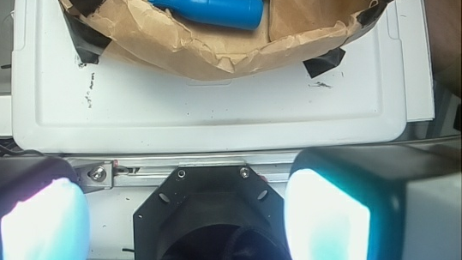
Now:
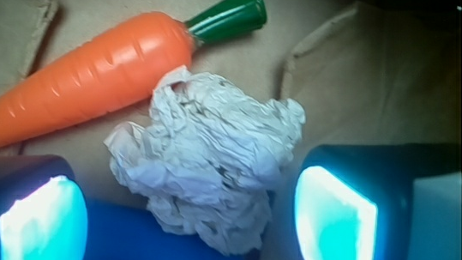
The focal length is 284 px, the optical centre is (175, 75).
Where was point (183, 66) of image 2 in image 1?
out of view
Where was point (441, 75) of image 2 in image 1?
out of view
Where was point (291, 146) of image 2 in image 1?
out of view
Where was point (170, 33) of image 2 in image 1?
out of view
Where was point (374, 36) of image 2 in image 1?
out of view
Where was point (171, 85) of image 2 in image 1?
out of view
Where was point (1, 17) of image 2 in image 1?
out of view
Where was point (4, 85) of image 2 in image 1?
out of view
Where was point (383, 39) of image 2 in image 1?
out of view
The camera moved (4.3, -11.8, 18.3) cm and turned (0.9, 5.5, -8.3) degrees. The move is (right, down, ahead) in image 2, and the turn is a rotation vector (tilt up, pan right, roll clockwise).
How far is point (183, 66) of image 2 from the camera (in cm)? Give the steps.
Same point in image 1: out of view, so can't triangulate
Estimated depth ≈ 9.6 cm
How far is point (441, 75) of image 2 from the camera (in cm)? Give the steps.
Same point in image 1: out of view, so can't triangulate
Estimated depth ≈ 10.6 cm
